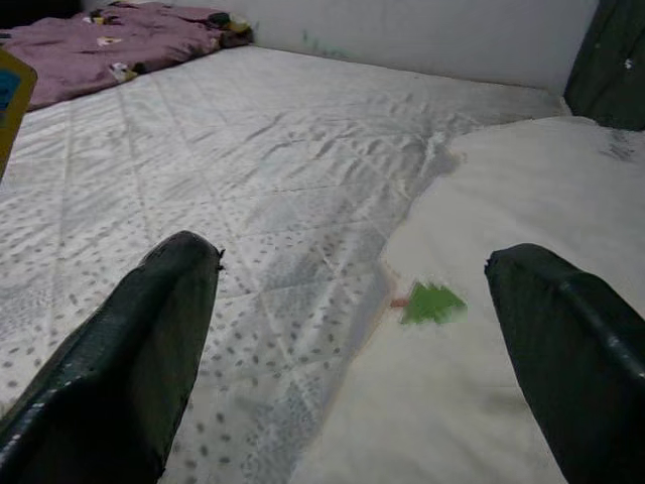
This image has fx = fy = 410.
Prompt: As seen in the photo, which lies farther from the camera: the spot at pixel 19,256 or the spot at pixel 181,304?
Options: the spot at pixel 19,256 | the spot at pixel 181,304
Response: the spot at pixel 19,256

Prompt: Compute the depth of the spot at pixel 154,304 in camera coordinates.
Options: 32 mm | 67 mm
Response: 67 mm

Prompt: Need the farther of the spot at pixel 55,210 and the spot at pixel 380,345 from the camera.
Options: the spot at pixel 380,345 | the spot at pixel 55,210
Response: the spot at pixel 55,210

Prompt: Is the distance from the camera to the spot at pixel 334,410 greater than the distance to the spot at pixel 386,99?
Options: Yes | No
Response: No

Prompt: Find the real distance, not the image one, between the spot at pixel 19,256 and the spot at pixel 386,99.
Options: 440 mm | 875 mm
Response: 875 mm

Prompt: The spot at pixel 334,410 from the spot at pixel 181,304, distance?
Options: 210 mm | 513 mm | 134 mm | 328 mm
Response: 210 mm

